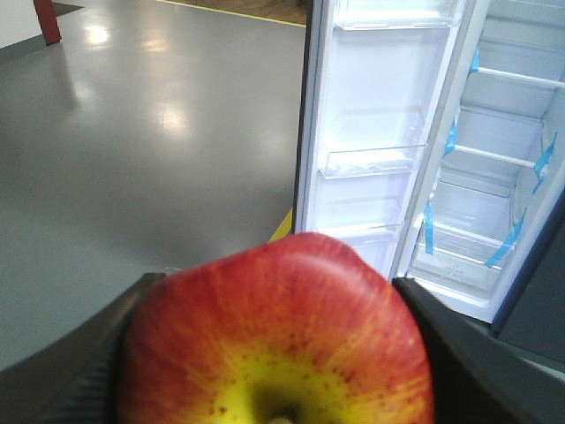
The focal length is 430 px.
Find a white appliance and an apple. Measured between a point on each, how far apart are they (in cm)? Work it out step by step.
White appliance: pixel (430, 167), depth ≈ 127.7 cm
Apple: pixel (285, 331), depth ≈ 8.2 cm
Difference across the image ≈ 45.2 cm
Depth difference = 127.7 - 8.2 = 119.5 cm
Straight-line distance = √(difference across the image² + depth difference²) = √(45.2² + 119.5²) = 127.8 cm
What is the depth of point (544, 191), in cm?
127.2
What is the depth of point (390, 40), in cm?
99.7
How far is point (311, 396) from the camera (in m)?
0.082
